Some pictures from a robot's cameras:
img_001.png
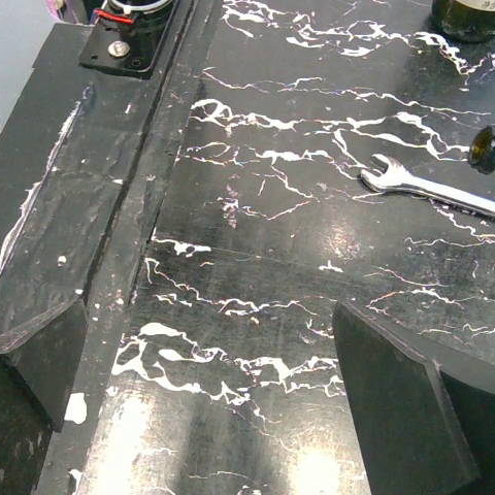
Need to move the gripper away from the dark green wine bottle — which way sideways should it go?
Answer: left
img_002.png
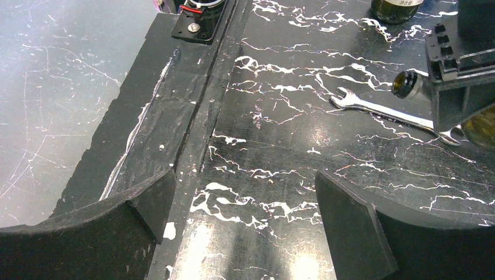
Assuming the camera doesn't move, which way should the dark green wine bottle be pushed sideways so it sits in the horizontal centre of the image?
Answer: left
